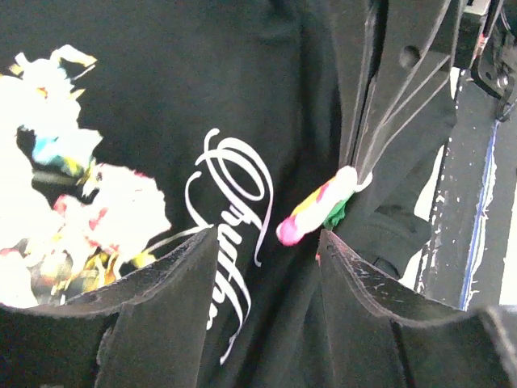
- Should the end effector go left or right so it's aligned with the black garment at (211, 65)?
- left
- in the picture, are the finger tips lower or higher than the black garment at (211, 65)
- lower
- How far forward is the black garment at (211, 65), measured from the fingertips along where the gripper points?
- roughly 12.8 cm
